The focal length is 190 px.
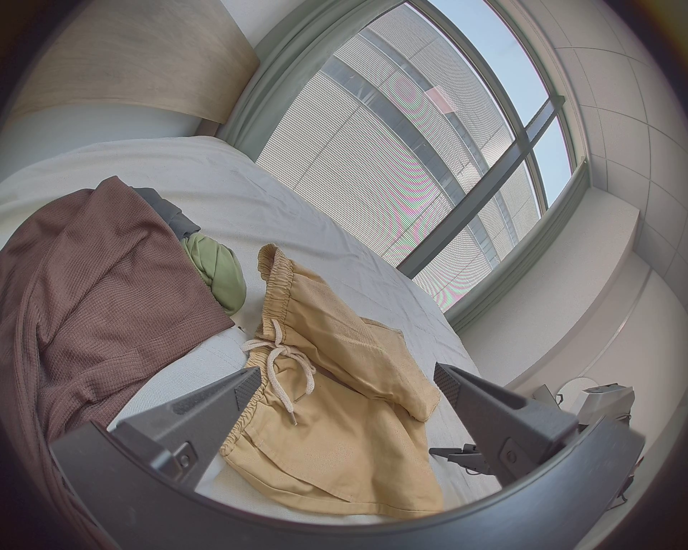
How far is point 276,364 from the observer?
0.194 m

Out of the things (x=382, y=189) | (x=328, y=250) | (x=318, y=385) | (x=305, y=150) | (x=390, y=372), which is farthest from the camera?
(x=382, y=189)

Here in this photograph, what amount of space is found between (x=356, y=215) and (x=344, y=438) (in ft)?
4.010

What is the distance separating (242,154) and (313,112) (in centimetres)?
47.2

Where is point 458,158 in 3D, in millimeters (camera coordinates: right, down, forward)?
(850, -870, 1097)

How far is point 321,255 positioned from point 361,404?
420 millimetres

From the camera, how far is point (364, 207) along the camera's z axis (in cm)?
121.8

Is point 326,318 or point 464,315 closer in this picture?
point 326,318

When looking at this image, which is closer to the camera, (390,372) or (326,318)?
(326,318)

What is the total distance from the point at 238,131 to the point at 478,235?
1.885m

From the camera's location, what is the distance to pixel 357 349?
0.234 m

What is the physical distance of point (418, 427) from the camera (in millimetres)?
270

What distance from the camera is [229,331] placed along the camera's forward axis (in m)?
0.189

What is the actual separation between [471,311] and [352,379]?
6.375 ft

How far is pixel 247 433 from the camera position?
0.398ft

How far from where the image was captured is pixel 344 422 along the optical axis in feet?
0.692

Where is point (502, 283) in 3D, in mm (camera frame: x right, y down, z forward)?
(1606, 77, 1520)

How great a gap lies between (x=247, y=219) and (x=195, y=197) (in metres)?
0.132

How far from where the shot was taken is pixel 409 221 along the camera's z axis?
1.329 metres

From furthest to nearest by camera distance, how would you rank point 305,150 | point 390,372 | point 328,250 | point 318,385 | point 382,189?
point 382,189 → point 305,150 → point 328,250 → point 390,372 → point 318,385

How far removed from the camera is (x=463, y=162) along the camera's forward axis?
3.663ft

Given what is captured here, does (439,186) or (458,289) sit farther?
(458,289)

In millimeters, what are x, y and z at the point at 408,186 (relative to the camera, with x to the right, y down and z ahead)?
(453, -619, 1181)
